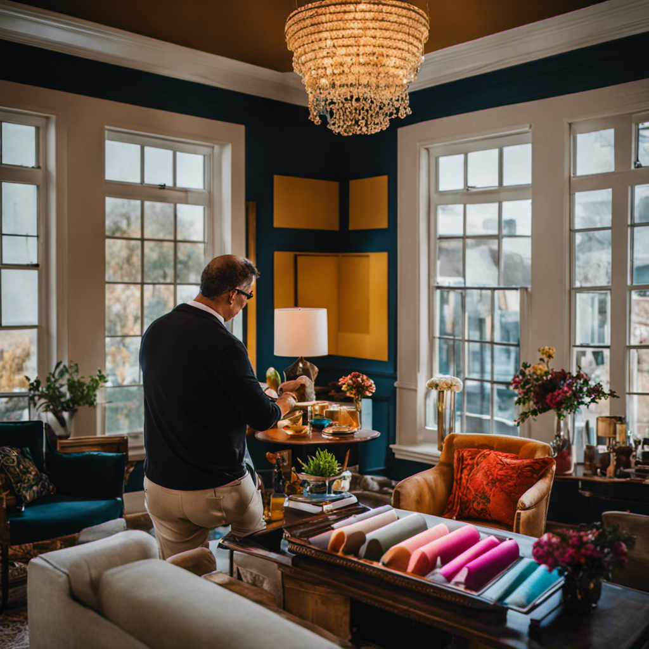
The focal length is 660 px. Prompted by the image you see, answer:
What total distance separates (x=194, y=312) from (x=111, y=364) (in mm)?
2650

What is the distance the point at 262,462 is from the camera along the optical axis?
5.45 meters

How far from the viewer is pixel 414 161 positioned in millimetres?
5227

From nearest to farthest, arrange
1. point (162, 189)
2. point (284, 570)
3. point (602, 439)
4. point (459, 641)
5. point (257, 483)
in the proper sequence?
point (459, 641) → point (284, 570) → point (257, 483) → point (602, 439) → point (162, 189)

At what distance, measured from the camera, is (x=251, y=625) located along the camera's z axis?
127 cm

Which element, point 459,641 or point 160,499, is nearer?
point 459,641

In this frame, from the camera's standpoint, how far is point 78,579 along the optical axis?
155 cm

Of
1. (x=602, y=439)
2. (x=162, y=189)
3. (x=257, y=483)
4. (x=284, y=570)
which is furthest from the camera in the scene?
(x=162, y=189)

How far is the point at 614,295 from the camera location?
426 cm

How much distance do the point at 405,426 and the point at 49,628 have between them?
13.2 ft

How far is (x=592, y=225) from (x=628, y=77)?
3.04 feet

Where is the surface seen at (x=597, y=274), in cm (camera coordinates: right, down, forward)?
(180, -33, 437)

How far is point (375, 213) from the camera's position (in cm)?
559

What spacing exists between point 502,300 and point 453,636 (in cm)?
327

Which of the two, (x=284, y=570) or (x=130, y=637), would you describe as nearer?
(x=130, y=637)

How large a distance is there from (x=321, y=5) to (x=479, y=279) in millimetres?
2554

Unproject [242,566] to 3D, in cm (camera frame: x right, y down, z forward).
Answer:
(-31, 91, 248)

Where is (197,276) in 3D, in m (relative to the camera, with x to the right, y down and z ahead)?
(-1.01, -0.38, 5.25)

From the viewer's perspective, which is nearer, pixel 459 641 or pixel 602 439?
pixel 459 641

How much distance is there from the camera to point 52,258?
4.46 metres

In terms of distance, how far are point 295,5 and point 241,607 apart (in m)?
3.63

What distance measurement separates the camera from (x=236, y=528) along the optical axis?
261cm

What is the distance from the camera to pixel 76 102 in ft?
14.6
